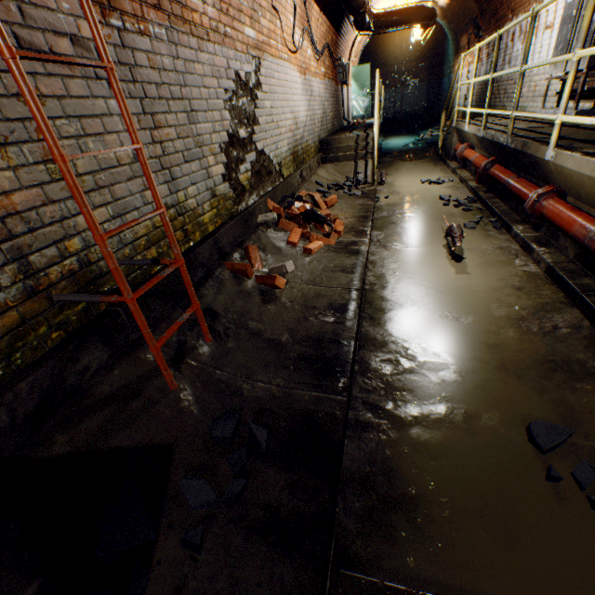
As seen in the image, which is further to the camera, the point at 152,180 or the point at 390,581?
the point at 152,180

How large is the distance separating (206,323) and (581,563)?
87.1 inches

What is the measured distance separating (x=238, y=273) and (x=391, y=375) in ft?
5.24

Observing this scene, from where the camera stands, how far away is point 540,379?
6.02 feet

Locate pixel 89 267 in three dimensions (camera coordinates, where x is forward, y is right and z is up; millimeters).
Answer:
(1746, -1220, 177)

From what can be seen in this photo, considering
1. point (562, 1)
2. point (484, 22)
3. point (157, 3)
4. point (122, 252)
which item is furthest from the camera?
point (484, 22)

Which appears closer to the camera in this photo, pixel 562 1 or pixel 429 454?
pixel 429 454

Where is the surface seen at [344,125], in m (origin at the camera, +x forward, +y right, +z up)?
(12.05, 1.90, 6.99)

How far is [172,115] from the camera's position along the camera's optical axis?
2.38 metres

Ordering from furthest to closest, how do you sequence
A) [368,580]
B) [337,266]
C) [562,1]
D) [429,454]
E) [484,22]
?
[484,22], [562,1], [337,266], [429,454], [368,580]

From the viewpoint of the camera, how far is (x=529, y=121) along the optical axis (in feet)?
16.6

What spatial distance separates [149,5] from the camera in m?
2.10

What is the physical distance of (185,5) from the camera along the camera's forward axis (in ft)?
8.09

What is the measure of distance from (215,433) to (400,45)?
2313 cm

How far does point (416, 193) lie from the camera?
5789 millimetres

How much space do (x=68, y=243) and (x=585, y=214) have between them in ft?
12.6

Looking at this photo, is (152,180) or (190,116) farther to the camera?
(190,116)

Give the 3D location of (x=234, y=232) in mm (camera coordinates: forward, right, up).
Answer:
(3207, -676, 697)

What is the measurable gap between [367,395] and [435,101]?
21959 mm

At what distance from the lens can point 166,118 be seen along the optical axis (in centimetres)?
232

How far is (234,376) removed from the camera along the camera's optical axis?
6.28 ft

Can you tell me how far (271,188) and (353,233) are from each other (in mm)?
1441

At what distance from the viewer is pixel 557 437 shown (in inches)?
58.9
